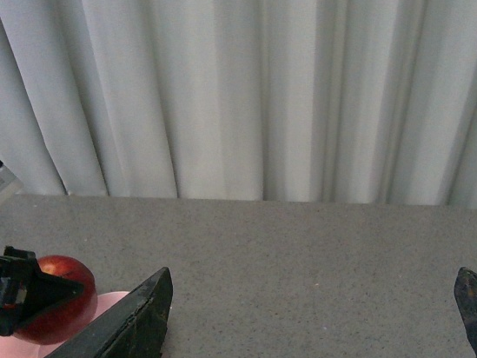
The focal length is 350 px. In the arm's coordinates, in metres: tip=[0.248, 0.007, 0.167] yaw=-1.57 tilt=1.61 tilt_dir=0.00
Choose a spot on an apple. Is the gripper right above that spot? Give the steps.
Apple: at (56, 325)
Going straight down, the gripper lands: below the picture
Offset right in the picture ≈ -0.217 m
Offset up in the picture ≈ 0.148 m
Picture right, in the arm's axes = (cos(yaw), sin(yaw)) = (cos(-1.57), sin(-1.57)) = (0.001, -1.000)
Picture up, in the arm's axes = (-sin(yaw), cos(yaw)) = (1.000, 0.001)
Move = offset right × picture right + offset up × picture up = -0.217 × (0.001, -1.000) + 0.148 × (1.000, 0.001) = (0.148, 0.217) m
Goal = tip + move = (0.248, 0.007) + (0.148, 0.217) = (0.396, 0.224) m
Length of the move = √(0.148² + 0.217²) = 0.263 m
Lined up (within 0.02 m)? 0.263 ≥ 0.02, so no
